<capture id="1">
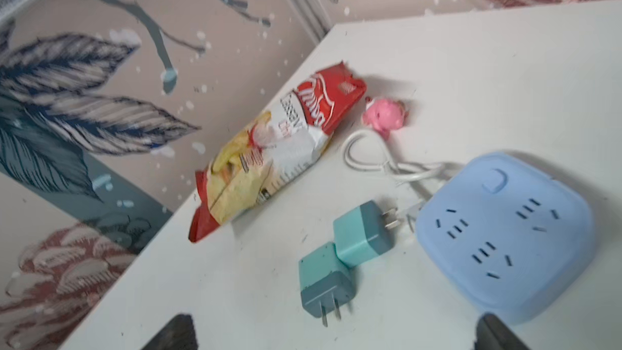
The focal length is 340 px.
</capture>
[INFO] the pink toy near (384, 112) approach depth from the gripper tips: 0.291 metres.
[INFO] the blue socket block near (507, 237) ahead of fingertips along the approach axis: 0.114 metres.
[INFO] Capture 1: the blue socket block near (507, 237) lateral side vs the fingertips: Right.
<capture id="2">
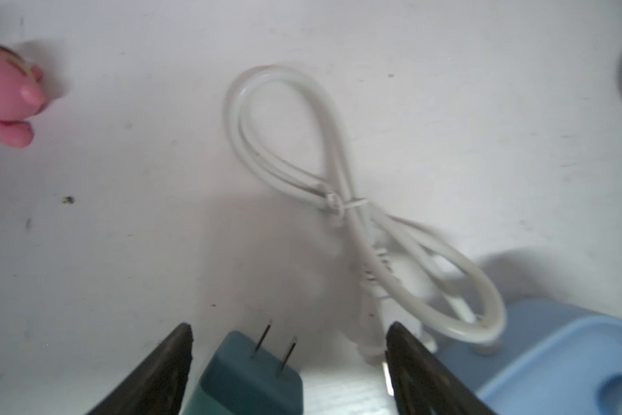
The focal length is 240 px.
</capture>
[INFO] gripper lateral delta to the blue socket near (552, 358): 0.101 metres to the right.
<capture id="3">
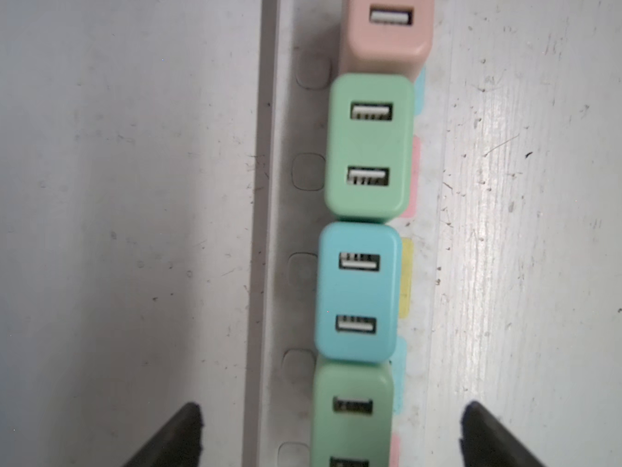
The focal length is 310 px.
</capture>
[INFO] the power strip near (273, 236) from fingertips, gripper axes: 0.025 metres to the left, 0.024 metres up, 0.067 metres forward.
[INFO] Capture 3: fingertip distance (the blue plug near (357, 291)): 0.037 metres.
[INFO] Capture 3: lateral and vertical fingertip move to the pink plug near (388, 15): 0.018 metres to the right, 0.101 metres up.
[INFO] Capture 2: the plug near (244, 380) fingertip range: 0.022 metres.
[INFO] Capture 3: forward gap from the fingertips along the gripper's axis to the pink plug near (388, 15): 0.048 metres.
